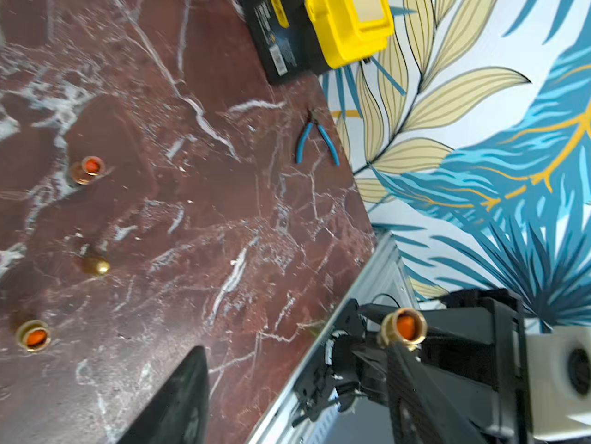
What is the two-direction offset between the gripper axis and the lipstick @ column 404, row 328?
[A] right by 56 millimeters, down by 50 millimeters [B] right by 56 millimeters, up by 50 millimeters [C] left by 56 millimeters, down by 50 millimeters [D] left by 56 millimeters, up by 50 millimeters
A
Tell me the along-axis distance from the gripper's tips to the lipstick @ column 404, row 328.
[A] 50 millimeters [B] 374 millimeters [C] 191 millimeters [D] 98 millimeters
A
